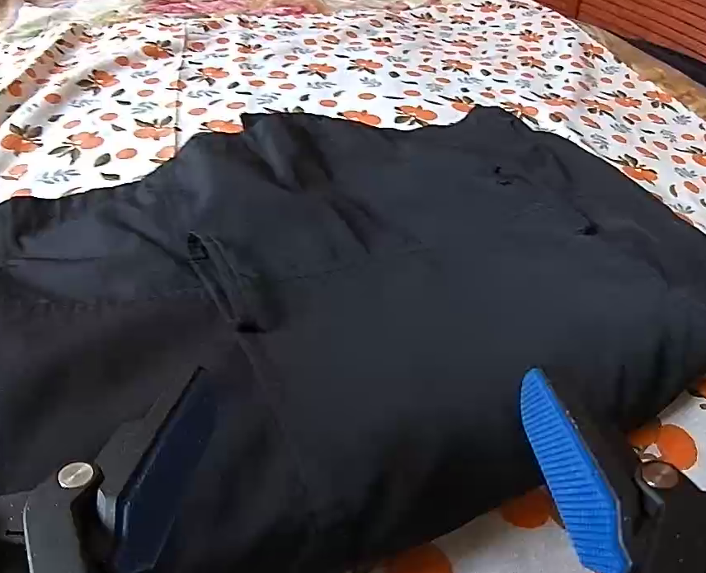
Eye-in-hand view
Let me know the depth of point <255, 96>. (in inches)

20.0

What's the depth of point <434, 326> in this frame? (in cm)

21.3

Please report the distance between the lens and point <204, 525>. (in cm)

14.1

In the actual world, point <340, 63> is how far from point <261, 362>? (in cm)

52.3

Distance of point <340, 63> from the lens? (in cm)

61.0

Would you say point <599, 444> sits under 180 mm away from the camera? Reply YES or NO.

YES

